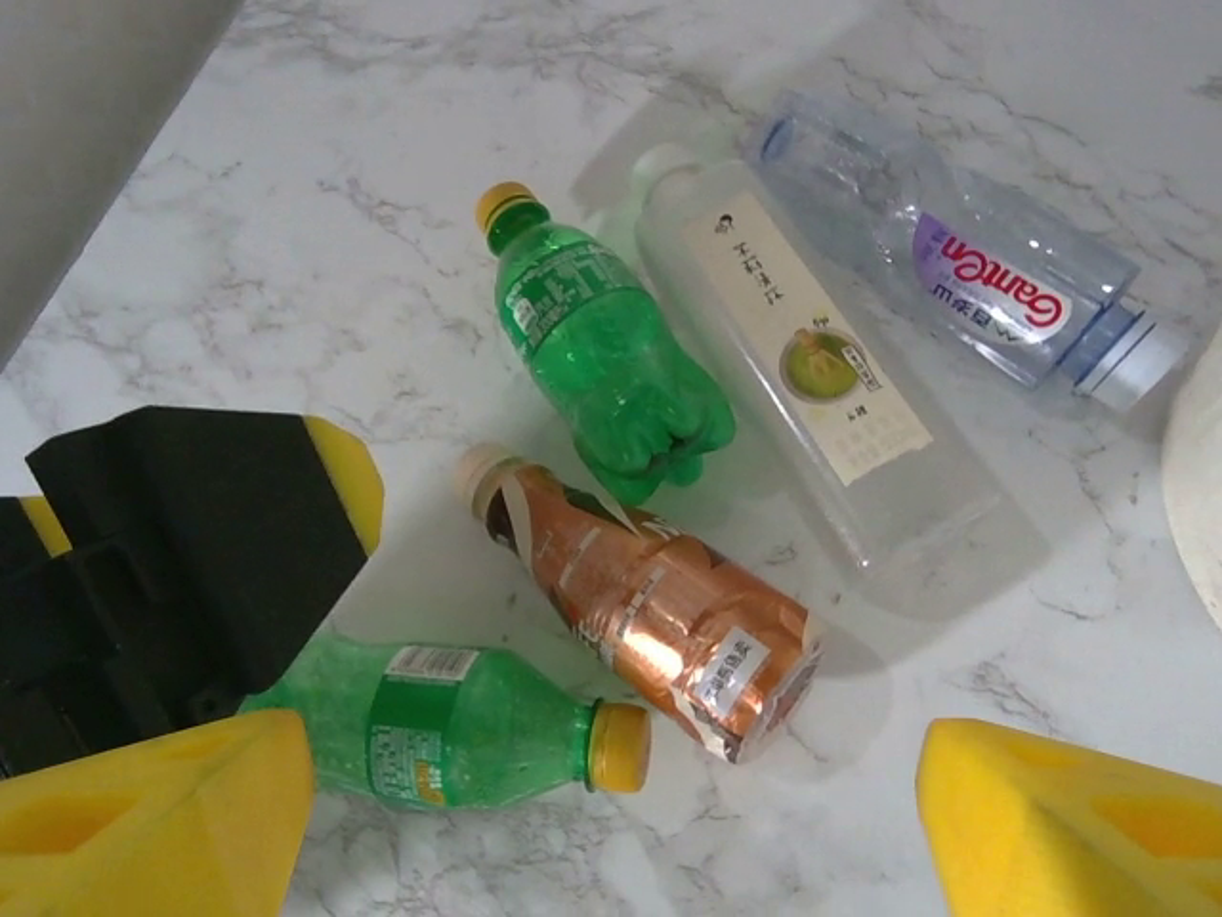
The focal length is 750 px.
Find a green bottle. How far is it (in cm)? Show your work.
Pixel: (646, 411)
Edges: (534, 378), (648, 294)
Size in pixels = √((648 − 534)² + (378 − 294)²) = 142 px
True size ≈ 5.6 cm
Distance = focal length × true size / size in pixels = 750 × 5.6 / 142 = 29.6 cm
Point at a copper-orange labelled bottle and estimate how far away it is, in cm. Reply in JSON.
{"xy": [715, 648], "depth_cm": 24.2}
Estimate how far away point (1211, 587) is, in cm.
25.4
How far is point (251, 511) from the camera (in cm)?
15.2
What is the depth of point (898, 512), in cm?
24.6
